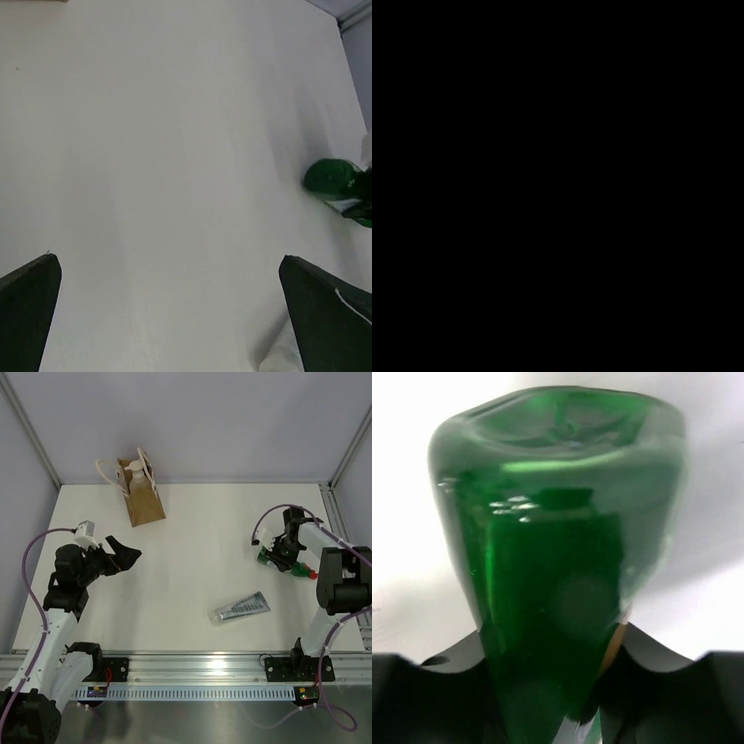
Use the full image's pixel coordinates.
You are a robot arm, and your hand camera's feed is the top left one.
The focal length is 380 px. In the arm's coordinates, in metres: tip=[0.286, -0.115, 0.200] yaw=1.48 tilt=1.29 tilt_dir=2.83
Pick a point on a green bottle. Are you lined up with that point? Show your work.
Green bottle: pixel (330, 177)
Spot straight below the gripper: (21, 305)
Gap right in the picture ≈ 0.377 m
Gap up in the picture ≈ 0.201 m
Picture right, in the arm's axes = (cos(yaw), sin(yaw)) = (cos(1.48), sin(1.48)) = (0.091, 0.996)
Picture up, in the arm's axes = (-sin(yaw), cos(yaw)) = (-0.996, 0.091)
Move = gap right × picture right + gap up × picture up = 0.377 × (0.091, 0.996) + 0.201 × (-0.996, 0.091) = (-0.166, 0.394) m
Target = tip + move = (0.286, -0.115) + (-0.166, 0.394) = (0.120, 0.279) m
Distance to move = √((-0.166)² + 0.394²) = 0.428 m
Lined up (within 0.02 m)? 0.428 ≥ 0.02, so no
